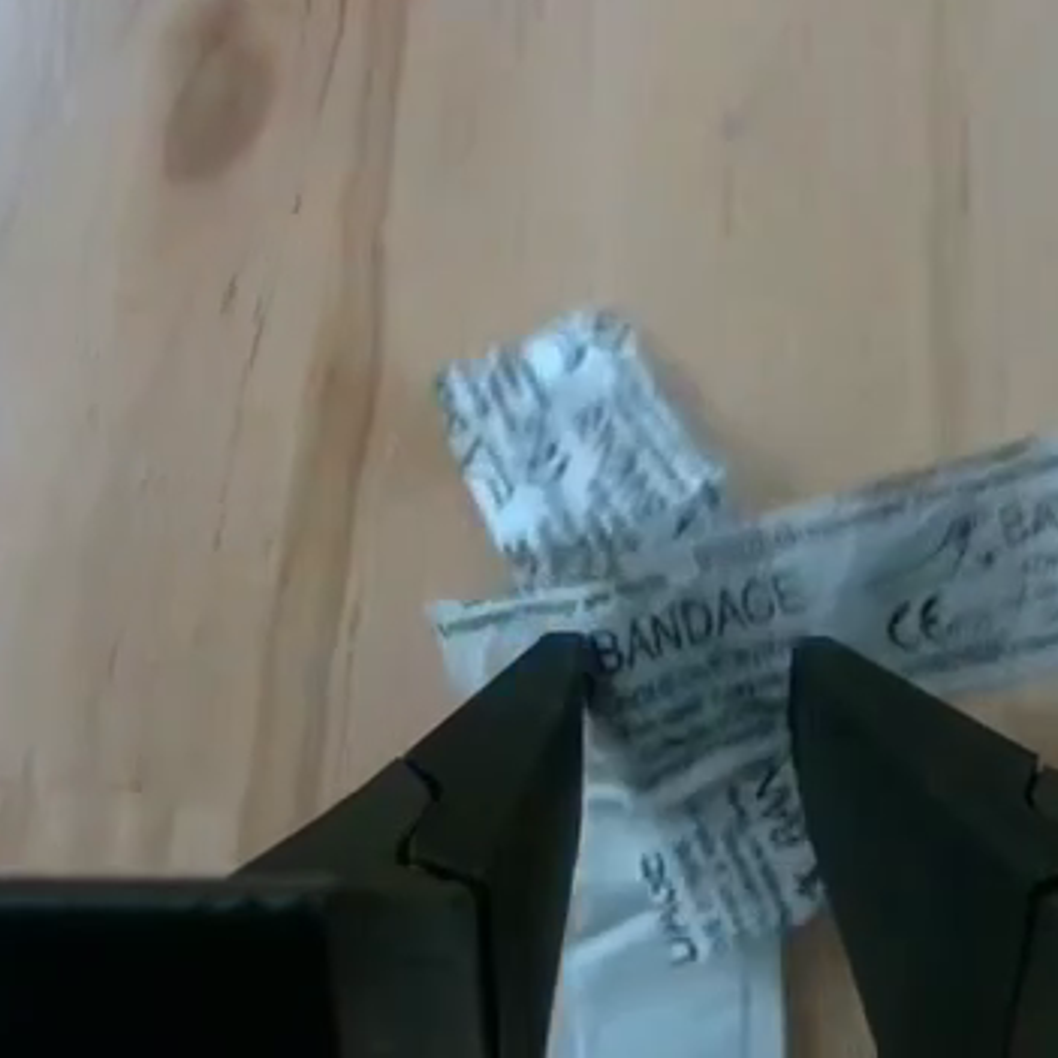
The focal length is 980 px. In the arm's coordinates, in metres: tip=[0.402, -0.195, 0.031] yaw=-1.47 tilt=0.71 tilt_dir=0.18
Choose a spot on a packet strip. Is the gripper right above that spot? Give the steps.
Packet strip: at (676, 848)
Going straight down, the gripper lands at: (684, 694)
Gap right in the picture: about -0.002 m
Gap up in the picture: about -0.017 m
Picture right, in the arm's axes = (cos(yaw), sin(yaw)) = (cos(-1.47), sin(-1.47)) = (0.101, -0.995)
Picture up, in the arm's axes = (-sin(yaw), cos(yaw)) = (0.995, 0.101)
Move = gap right * picture right + gap up * picture up = -0.002 * (0.101, -0.995) + (-0.017) * (0.995, 0.101) = (-0.017, 0.000) m
New position = tip + move = (0.402, -0.195) + (-0.017, 0.000) = (0.385, -0.195) m
Length of the move = sqrt((-0.017)^2 + 0.000^2) = 0.017 m
Lined up (within 0.02 m)? 0.017 < 0.02, so yes
